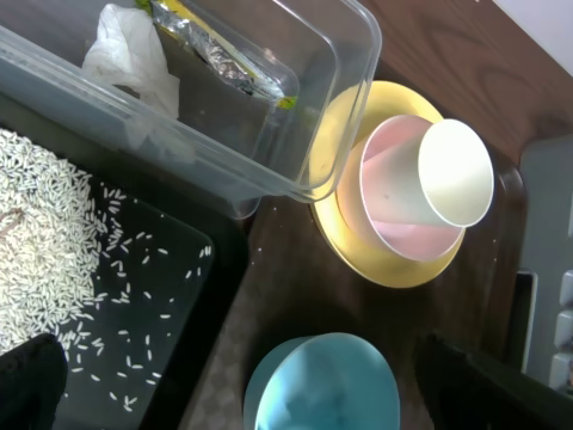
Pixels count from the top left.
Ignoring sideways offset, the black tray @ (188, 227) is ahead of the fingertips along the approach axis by one hundred eighty-one millimetres.
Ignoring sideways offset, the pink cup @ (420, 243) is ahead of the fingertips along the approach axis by two hundred millimetres.
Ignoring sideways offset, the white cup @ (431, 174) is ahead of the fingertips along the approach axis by one hundred eighty-nine millimetres.
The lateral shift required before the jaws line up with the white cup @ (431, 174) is one hundred thirty-nine millimetres to the right.
